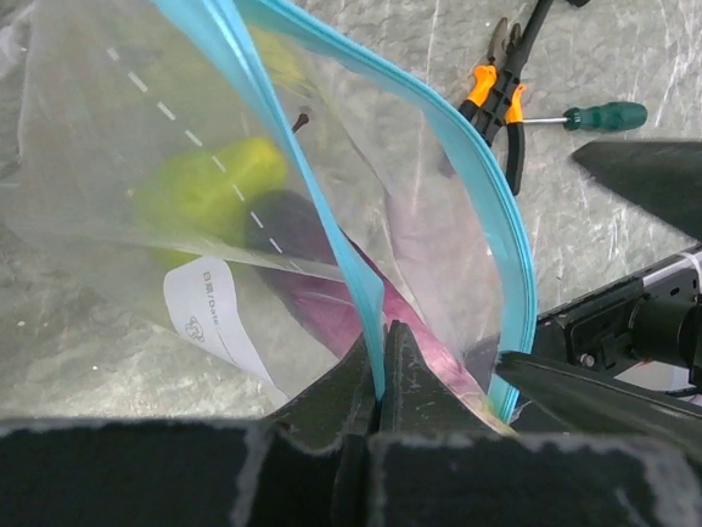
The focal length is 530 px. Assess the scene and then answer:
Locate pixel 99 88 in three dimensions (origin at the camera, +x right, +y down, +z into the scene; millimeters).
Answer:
(-140, -98, 313)

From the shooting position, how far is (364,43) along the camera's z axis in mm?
375

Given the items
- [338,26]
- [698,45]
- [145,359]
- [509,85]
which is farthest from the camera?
[698,45]

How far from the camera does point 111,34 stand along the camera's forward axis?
1.024 feet

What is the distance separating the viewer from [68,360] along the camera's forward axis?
12.51 inches

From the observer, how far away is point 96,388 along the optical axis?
324 millimetres

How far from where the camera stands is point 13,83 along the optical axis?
11.84 inches

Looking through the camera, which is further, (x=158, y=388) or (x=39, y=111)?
(x=158, y=388)

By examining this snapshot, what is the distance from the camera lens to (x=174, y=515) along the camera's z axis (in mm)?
32

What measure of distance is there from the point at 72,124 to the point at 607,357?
46.5 centimetres

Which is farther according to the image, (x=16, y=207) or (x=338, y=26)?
(x=338, y=26)

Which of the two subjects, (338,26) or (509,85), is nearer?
(338,26)

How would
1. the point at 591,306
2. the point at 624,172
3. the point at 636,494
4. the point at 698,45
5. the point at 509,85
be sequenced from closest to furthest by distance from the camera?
the point at 636,494, the point at 624,172, the point at 509,85, the point at 591,306, the point at 698,45

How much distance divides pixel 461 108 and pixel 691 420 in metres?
0.334

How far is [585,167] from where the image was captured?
147 mm

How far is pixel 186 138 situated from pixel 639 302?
42.8 centimetres

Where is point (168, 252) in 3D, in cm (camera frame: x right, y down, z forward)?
(-10.5, -0.6, 32.1)

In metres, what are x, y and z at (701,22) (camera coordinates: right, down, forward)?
(0.377, -0.260, 0.522)

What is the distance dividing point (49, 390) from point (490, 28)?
1.307 ft

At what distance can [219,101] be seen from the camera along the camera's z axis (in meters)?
0.316

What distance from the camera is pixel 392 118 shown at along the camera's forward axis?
385 millimetres

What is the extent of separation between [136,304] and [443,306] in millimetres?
218

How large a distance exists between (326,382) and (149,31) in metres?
0.287
